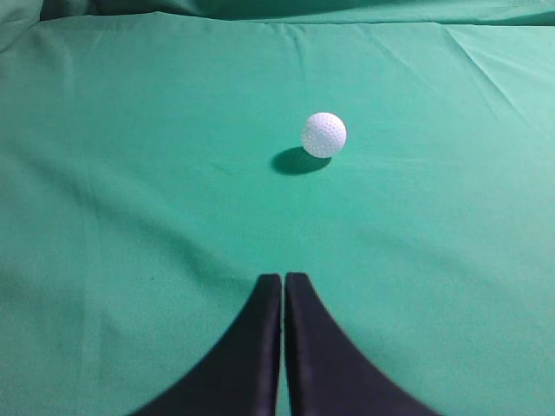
Question: i need the depth for pixel column 520, row 165
Report lengths in millimeters. Return JSON.
Answer: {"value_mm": 363}

Question: Pixel column 518, row 112 from pixel column 72, row 166, distance? Report lengths in millimeters. Return JSON.
Answer: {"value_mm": 409}

Question: Need depth of pixel column 405, row 50 from the camera. Report lengths in millimeters. Return JSON.
Answer: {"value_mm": 505}

Question: Which lies at a shorter distance from the camera: pixel column 518, row 112 or pixel column 428, row 254? Return JSON.
Answer: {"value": "pixel column 428, row 254"}

